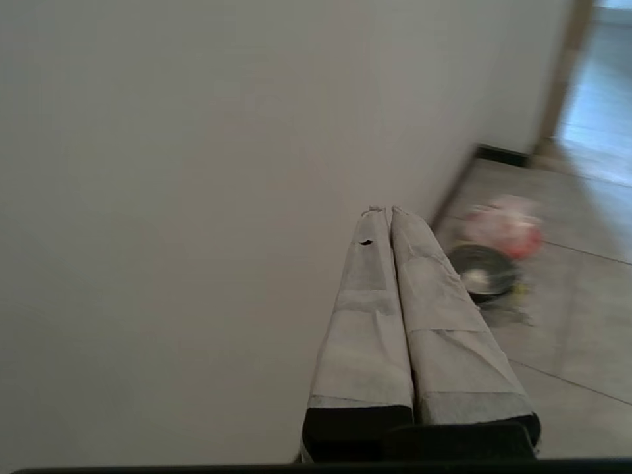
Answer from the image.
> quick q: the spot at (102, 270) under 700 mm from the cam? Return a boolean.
true
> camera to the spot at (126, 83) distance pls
roughly 281 mm
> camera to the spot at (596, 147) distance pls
roughly 1428 mm
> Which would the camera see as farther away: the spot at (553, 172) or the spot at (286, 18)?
the spot at (553, 172)
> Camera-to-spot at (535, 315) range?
roughly 917 mm
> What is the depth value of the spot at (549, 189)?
roughly 1266 mm
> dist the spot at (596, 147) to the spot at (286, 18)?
roughly 1452 mm
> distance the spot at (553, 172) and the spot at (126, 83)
roughly 1382 mm
